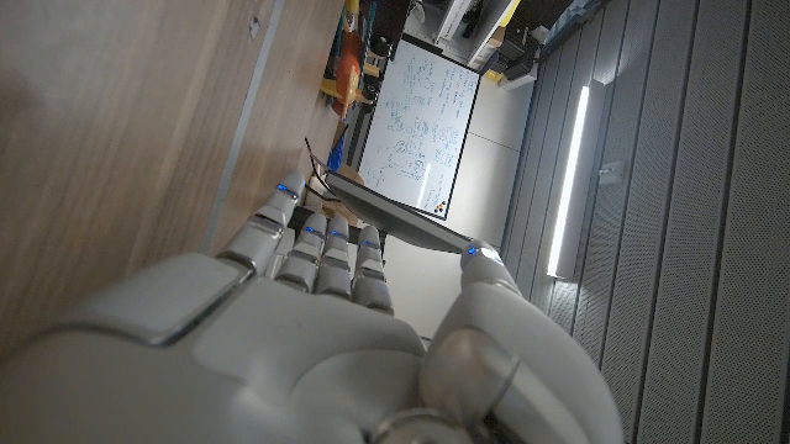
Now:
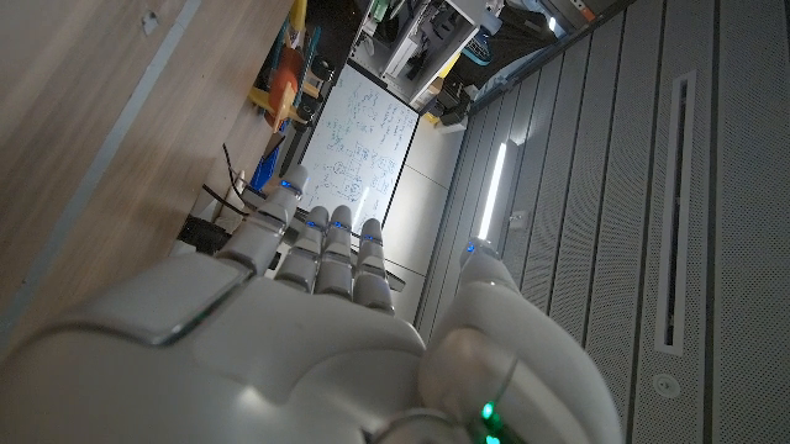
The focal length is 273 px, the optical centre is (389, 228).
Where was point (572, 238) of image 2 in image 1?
[689, 186]
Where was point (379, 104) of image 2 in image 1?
[435, 72]
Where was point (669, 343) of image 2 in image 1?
out of view
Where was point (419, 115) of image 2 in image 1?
[479, 75]
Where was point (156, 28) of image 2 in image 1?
[258, 32]
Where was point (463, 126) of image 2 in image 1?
[532, 76]
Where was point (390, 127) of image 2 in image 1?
[449, 95]
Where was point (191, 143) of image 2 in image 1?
[285, 136]
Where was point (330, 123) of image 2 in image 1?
[388, 103]
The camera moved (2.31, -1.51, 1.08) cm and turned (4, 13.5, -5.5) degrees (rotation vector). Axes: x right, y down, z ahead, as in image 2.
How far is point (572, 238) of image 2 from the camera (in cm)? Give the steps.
In image 1: (689, 186)
Lens distortion: small
Without the rotation = (689, 186) rotated by (-4, -13.5, 5.5) degrees = (575, 232)
Parallax in y = 232 - 238 = -6 px, too small to triangulate
Depth ≈ 146.2 cm
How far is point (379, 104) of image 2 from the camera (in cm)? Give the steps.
In image 1: (435, 72)
Lens distortion: small, but non-square pixels can throw off triangulation
Depth ≈ 209.3 cm
